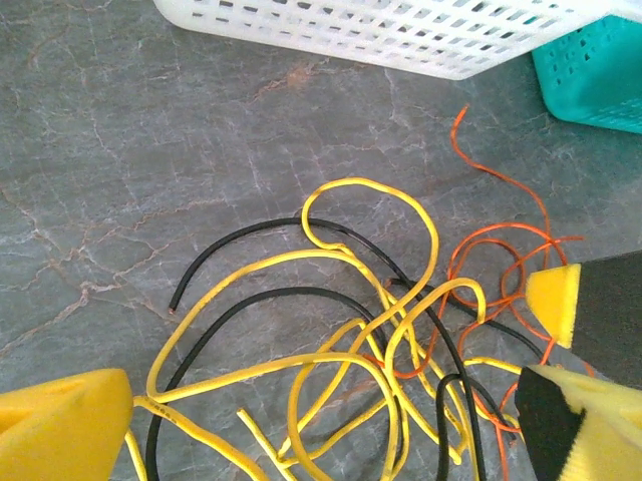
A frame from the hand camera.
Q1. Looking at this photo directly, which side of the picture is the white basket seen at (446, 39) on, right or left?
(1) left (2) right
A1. (2) right

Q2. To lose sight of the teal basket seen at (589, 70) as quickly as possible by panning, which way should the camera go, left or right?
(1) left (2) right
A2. (1) left

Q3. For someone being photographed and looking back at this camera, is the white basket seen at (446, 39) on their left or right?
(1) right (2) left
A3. (2) left

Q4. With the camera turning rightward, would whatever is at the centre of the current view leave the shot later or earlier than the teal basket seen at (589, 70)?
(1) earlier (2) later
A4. (1) earlier

